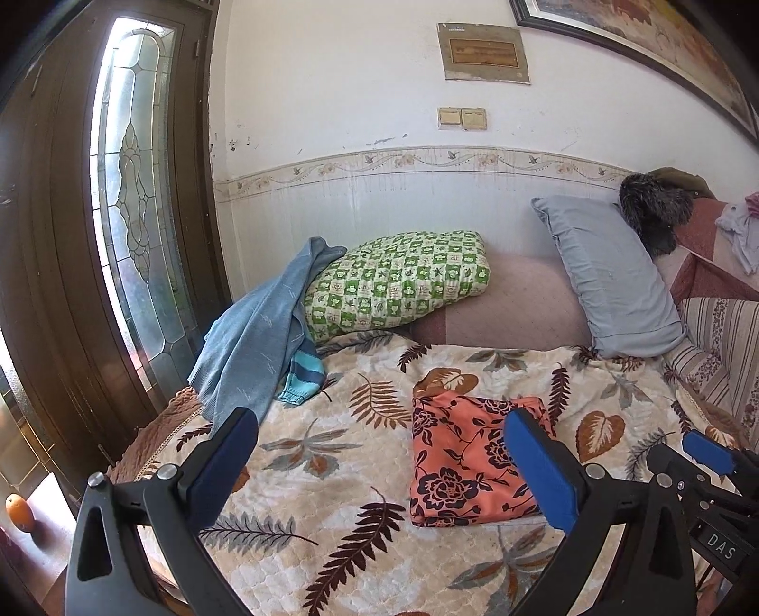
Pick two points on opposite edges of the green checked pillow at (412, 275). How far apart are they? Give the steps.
Physical size: about 49.1 cm
Edge pixels: (305, 304), (485, 256)
Size in pixels = sqrt((485 - 305)^2 + (304 - 256)^2) = 186 px
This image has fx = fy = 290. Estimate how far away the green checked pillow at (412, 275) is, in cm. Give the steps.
Depth = focal length * physical size / size in pixels = 290 * 49.1 / 186 = 76.6 cm
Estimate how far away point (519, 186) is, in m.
0.87
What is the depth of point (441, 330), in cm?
80.6
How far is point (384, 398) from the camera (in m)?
0.60
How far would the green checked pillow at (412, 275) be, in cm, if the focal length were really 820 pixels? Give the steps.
Depth = focal length * physical size / size in pixels = 820 * 49.1 / 186 = 216.5 cm
